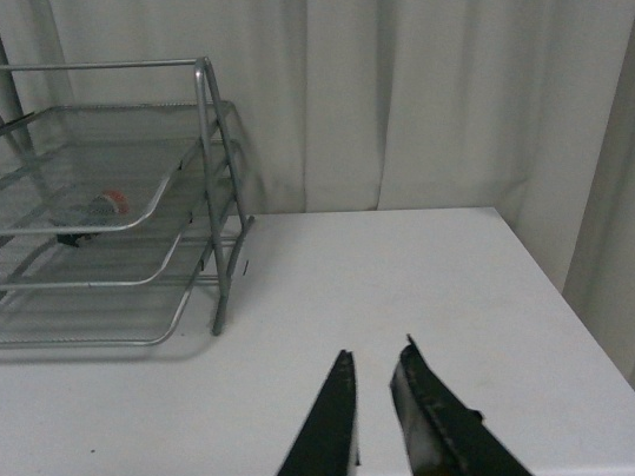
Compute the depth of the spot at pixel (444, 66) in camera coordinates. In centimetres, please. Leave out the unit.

63.9

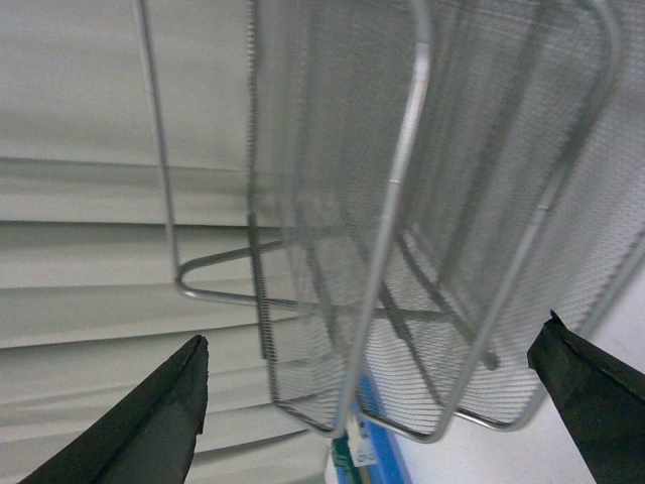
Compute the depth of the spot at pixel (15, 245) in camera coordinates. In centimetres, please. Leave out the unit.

42.7

